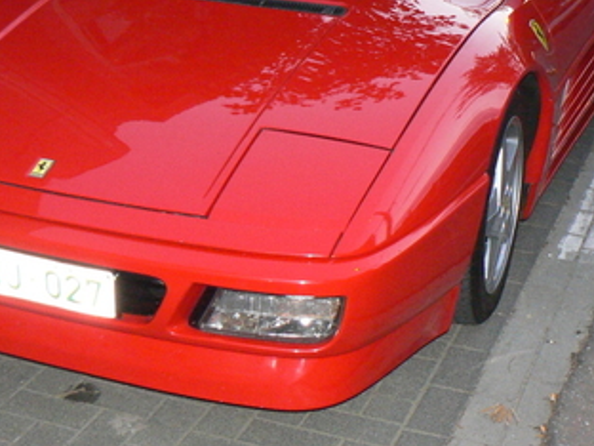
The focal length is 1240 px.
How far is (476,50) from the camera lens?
3.67m

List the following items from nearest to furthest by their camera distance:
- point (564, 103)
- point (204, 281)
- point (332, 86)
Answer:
point (204, 281) < point (332, 86) < point (564, 103)

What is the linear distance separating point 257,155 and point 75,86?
2.03 ft

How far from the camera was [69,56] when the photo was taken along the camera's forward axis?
358 centimetres

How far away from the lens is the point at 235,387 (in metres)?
3.04

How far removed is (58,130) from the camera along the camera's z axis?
3.26 m

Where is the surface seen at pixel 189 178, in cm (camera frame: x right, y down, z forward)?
(-27, -11, 309)

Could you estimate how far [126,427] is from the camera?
3477 mm

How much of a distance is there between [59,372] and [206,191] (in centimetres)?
100

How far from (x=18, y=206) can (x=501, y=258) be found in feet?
5.64

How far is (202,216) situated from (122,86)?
0.62 meters

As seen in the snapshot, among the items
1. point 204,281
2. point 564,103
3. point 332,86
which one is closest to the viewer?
point 204,281

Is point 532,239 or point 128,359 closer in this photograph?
point 128,359

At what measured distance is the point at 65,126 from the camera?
3269 mm

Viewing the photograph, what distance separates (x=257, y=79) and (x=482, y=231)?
0.81 metres

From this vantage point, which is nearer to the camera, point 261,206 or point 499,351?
point 261,206

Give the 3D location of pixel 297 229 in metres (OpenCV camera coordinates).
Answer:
(0.00, 0.02, 2.96)

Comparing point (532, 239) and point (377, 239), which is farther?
point (532, 239)

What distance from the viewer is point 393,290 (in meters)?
3.05

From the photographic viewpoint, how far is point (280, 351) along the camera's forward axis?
2982 millimetres

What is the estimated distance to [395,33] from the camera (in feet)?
12.2

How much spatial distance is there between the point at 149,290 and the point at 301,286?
397mm

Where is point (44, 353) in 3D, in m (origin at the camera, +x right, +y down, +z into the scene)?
(-0.63, 0.33, 3.13)
